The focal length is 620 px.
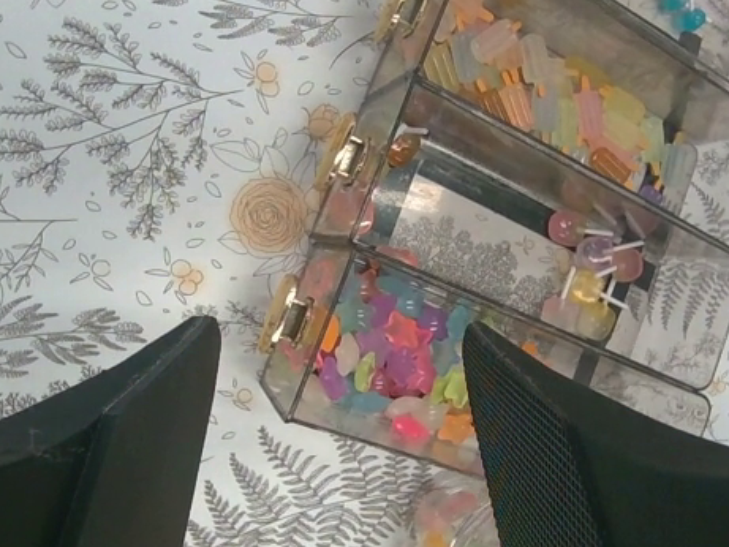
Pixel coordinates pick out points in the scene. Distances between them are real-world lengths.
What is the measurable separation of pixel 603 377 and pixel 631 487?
0.353 metres

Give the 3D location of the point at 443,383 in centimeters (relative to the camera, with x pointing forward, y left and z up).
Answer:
(34.0, -4.3, -5.9)

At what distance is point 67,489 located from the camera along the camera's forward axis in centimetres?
7.0

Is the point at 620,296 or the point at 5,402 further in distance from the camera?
the point at 620,296

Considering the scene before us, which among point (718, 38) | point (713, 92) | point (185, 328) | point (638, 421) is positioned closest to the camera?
point (638, 421)

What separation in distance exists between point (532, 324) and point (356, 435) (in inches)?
4.41

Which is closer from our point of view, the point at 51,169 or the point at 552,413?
the point at 552,413

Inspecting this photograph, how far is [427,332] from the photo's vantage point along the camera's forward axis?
33.7cm

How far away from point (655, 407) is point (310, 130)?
0.831ft

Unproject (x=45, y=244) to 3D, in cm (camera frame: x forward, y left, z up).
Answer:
(27.9, 14.7, 1.3)

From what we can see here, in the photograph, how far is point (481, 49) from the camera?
33.4cm

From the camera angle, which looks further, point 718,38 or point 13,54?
point 718,38

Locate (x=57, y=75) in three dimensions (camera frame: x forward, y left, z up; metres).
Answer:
(0.276, 0.141, 0.091)

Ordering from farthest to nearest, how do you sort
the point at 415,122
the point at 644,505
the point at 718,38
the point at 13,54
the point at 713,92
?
the point at 718,38 → the point at 713,92 → the point at 415,122 → the point at 13,54 → the point at 644,505

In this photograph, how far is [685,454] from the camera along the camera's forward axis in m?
0.072

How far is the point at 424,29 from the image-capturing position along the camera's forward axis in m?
0.283

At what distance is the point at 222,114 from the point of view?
0.303 m

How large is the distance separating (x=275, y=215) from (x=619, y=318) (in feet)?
0.744

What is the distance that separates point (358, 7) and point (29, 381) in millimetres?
247

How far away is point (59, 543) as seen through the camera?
0.224ft

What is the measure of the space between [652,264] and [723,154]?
9.2 centimetres

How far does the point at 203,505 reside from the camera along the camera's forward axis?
31.1cm

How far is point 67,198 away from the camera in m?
0.280
